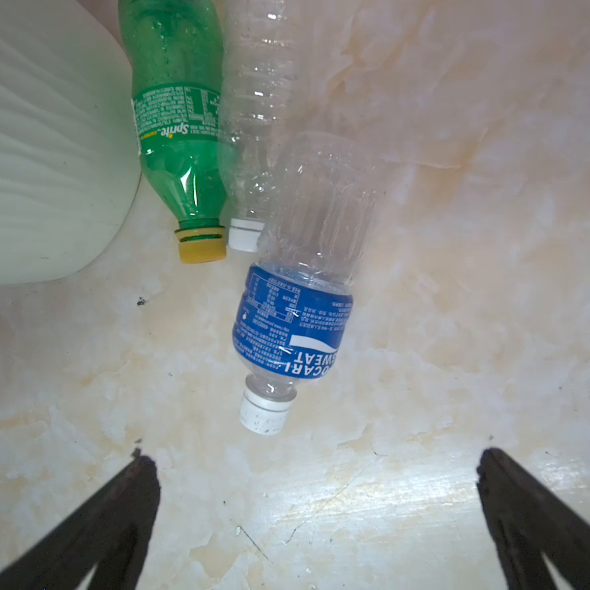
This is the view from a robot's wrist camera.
Looking at this image, which object is closer to the gripper's fingertips: the white cap near (x=264, y=412) or the green bottle near (x=172, y=35)? The white cap
Which way across the photo must the blue-labelled bottle near (x=297, y=302) be dragged so that it reaches the green bottle near (x=172, y=35)? Answer right or left. Left
Direction in the image for moving the white cap near (x=264, y=412) to the blue-labelled bottle near (x=297, y=302)? Answer up or down. Up
